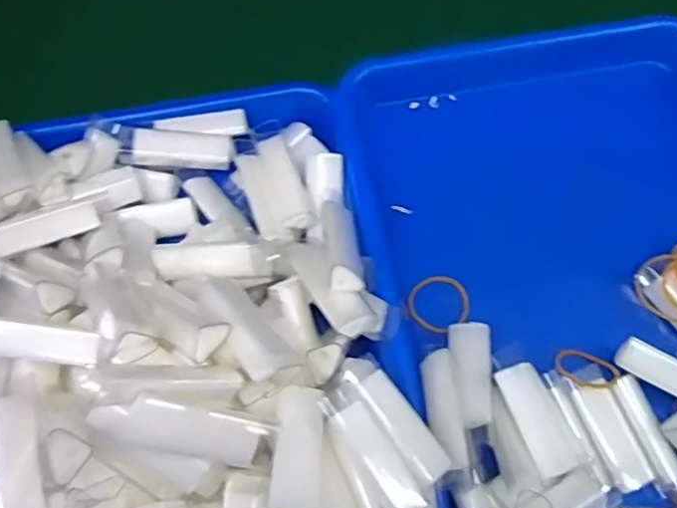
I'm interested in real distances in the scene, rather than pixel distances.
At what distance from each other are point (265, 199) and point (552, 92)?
0.208 m

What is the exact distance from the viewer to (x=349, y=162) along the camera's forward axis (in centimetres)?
37.7

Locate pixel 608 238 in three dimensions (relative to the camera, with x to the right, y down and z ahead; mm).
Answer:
(171, -10, 387)

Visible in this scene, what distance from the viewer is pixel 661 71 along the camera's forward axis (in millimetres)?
390

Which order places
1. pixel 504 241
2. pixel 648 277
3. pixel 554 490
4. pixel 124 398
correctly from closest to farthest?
pixel 124 398 → pixel 554 490 → pixel 648 277 → pixel 504 241

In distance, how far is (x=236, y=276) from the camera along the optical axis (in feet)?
1.078

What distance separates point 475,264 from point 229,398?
0.582 ft

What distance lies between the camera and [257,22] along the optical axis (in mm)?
666

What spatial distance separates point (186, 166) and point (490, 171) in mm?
197

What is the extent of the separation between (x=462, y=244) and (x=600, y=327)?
0.095 m

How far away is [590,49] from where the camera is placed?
1.317ft

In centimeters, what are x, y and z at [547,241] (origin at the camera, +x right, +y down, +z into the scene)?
(13.3, -0.8, 39.1)

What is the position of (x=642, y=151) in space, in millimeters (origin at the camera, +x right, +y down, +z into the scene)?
(195, -65, 391)

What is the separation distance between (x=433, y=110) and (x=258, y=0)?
1.108ft

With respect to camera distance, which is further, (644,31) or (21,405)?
(644,31)

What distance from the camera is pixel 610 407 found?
325 millimetres

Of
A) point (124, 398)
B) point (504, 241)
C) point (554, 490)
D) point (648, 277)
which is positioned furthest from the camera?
point (504, 241)

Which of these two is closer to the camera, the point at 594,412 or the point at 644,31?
the point at 594,412

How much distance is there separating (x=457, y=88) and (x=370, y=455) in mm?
251

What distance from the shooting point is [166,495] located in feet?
0.874

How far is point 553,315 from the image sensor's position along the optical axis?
1.207 ft

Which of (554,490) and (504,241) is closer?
(554,490)

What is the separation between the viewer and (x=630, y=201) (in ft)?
1.276
